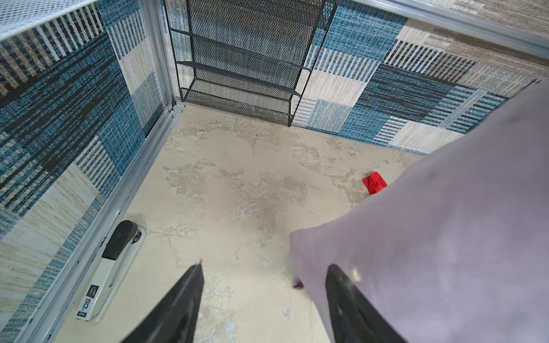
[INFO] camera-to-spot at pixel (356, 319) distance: 7 cm
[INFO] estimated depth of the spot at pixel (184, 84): 62 cm
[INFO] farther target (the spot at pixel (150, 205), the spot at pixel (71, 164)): The spot at pixel (150, 205)
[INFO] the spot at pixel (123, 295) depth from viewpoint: 34 cm
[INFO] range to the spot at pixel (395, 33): 50 cm
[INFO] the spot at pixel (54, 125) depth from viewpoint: 32 cm
